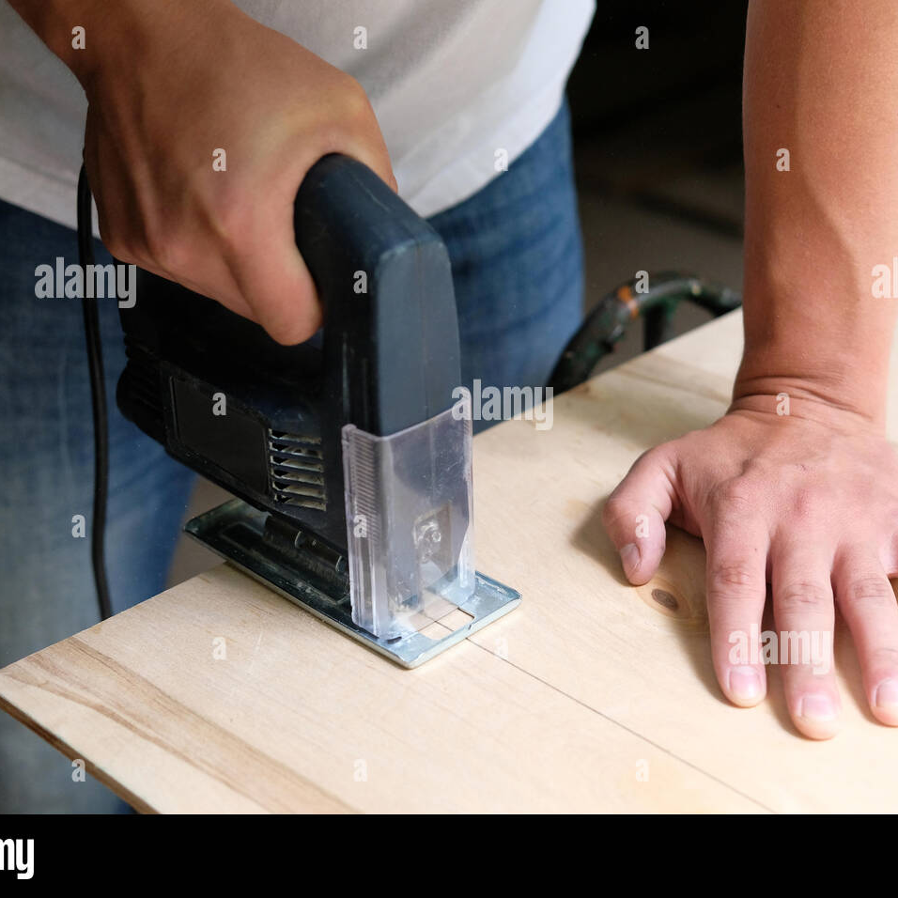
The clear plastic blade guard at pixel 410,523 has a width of 1.9 inches.
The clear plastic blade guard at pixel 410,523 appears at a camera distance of 26.2 inches.
